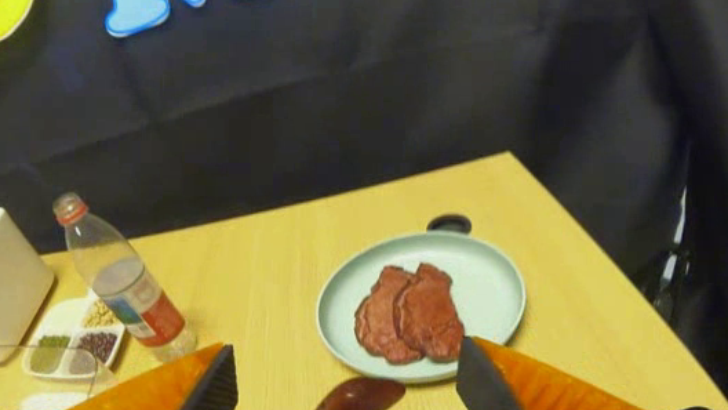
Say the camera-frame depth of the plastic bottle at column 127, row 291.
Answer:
around 37.1 cm
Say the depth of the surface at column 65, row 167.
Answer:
around 65.5 cm
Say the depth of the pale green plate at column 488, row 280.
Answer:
around 42.8 cm
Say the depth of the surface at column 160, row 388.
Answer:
around 11.0 cm
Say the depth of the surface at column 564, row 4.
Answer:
around 59.4 cm
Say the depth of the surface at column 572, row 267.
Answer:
around 42.7 cm
